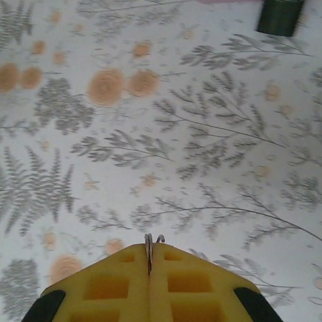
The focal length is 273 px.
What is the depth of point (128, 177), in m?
0.259
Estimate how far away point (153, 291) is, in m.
0.062
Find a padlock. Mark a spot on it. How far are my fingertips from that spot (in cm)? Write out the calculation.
Where the fingertips would meet: at (148, 258), depth ~ 9.3 cm
Padlock: at (280, 14), depth ~ 21.9 cm
Forward = object depth - fingertip depth = 21.9 - 9.3 = 12.6 cm
Right of the fingertips ~ 10.9 cm
Down from the fingertips ~ -15.0 cm
Total distance = sqrt(forward**2 + right**2 + down**2) = sqrt(12.6**2 + 10.9**2 + (-15.0)**2) = 22.4 cm
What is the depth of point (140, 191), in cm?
25.3
